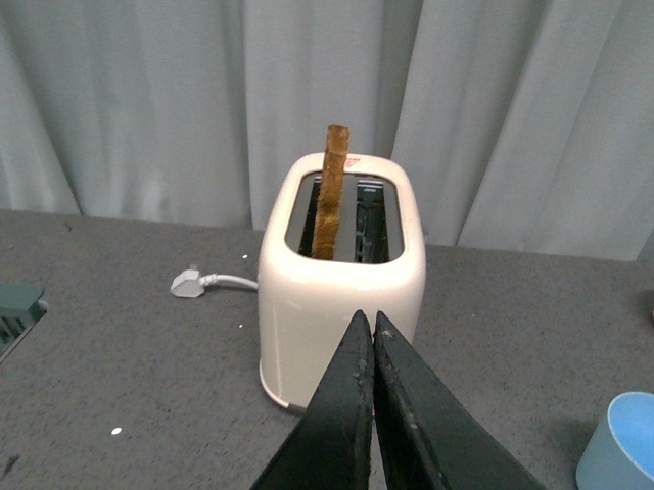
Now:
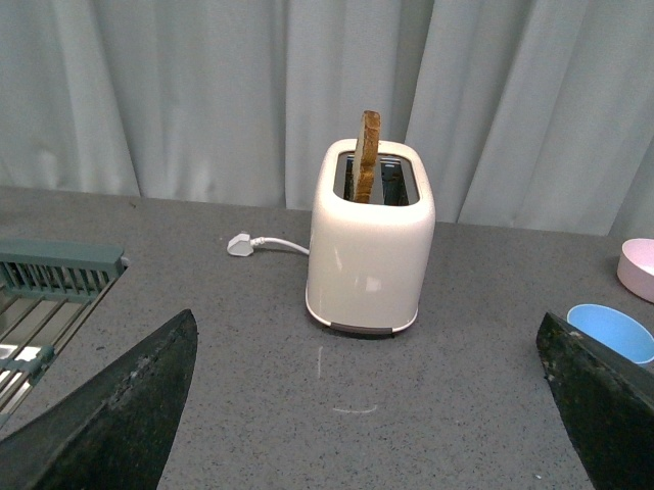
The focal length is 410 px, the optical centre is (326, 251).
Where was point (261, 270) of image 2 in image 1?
[211, 316]
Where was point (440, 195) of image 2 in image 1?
[437, 213]
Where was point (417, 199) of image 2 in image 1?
[401, 250]
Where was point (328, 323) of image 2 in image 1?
[285, 404]
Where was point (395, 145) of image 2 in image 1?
[378, 161]
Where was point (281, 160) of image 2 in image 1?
[244, 173]
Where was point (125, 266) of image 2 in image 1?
[44, 311]
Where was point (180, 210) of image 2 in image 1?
[124, 233]
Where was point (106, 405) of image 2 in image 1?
on the gripper
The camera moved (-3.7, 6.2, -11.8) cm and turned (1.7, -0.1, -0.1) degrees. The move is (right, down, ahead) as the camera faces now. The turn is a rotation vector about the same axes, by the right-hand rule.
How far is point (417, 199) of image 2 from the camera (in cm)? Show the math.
Same point in image 1: (401, 250)
Lens distortion: small
With the camera's turn undone = (401, 250) rotated by (-1.7, 0.1, 0.1) degrees = (402, 262)
Parallax in y = 262 − 199 = 63 px
Pixels from centre = 262 − 251 = 11 px
Depth = (focal length × move down − pixels from centre × move ahead) ÷ parallax = (410 × 6.2 − 11 × (-11.8)) ÷ 63 = (2542 − (-129.8)) ÷ 63 = 2671.8 ÷ 63 = 42.4 cm
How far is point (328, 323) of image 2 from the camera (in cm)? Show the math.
Same point in image 1: (285, 404)
Lens distortion: small
With the camera's turn undone = (285, 404) rotated by (-1.7, 0.1, 0.1) degrees = (285, 418)
Parallax in y = 418 − 323 = 95 px
Pixels from centre = 418 − 251 = 167 px
Depth = (focal length × move down − pixels from centre × move ahead) ÷ parallax = (410 × 6.2 − 167 × (-11.8)) ÷ 95 = (2542 − (-1970.6)) ÷ 95 = 4512.6 ÷ 95 = 47.5 cm
